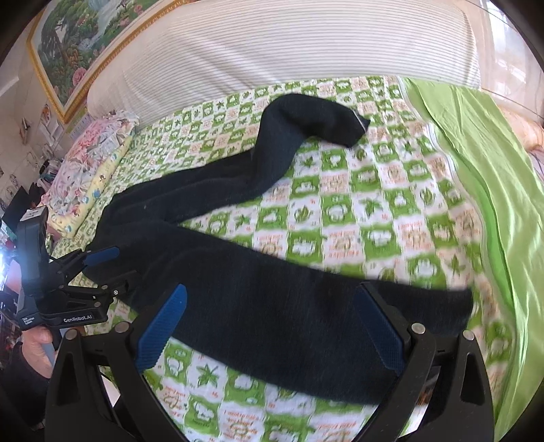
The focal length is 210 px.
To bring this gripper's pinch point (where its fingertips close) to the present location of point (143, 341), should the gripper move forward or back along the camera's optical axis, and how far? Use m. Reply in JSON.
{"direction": "back", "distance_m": 0.071}

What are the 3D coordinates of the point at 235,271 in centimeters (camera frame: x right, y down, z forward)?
(-3.6, 4.9, 21.2)

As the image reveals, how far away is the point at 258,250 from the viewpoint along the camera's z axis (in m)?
0.22

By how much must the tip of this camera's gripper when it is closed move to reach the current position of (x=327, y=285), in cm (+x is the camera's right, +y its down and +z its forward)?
(4.9, 1.7, 4.5)

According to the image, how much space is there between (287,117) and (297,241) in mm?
177

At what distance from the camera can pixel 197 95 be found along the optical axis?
20.21 inches

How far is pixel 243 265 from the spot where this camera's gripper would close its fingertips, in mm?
89

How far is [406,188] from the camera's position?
0.22m

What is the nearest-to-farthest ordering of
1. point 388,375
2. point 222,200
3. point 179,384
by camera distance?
1. point 388,375
2. point 179,384
3. point 222,200

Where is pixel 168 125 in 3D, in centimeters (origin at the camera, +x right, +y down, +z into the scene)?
(-32.5, -31.4, 55.7)

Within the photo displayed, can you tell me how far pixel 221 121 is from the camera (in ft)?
1.58

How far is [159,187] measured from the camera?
0.38 metres

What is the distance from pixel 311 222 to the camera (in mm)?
237

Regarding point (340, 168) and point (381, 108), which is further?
point (381, 108)

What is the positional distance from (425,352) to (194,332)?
19.7cm

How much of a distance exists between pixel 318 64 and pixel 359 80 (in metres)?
0.11

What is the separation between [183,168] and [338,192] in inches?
13.53

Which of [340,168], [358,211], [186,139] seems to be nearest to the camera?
[358,211]

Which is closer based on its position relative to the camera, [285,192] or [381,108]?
[285,192]

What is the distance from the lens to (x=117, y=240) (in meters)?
0.33

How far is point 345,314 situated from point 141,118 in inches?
32.95

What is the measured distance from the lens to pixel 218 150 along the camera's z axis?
1.406 ft

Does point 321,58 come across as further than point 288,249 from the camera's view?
Yes

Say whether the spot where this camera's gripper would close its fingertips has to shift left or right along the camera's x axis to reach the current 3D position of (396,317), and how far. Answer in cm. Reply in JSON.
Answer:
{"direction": "right", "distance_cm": 5.3}

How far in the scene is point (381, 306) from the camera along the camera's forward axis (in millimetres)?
81

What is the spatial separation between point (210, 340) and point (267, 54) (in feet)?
1.93

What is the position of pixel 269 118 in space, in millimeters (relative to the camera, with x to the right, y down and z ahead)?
(-1, -147, 265)
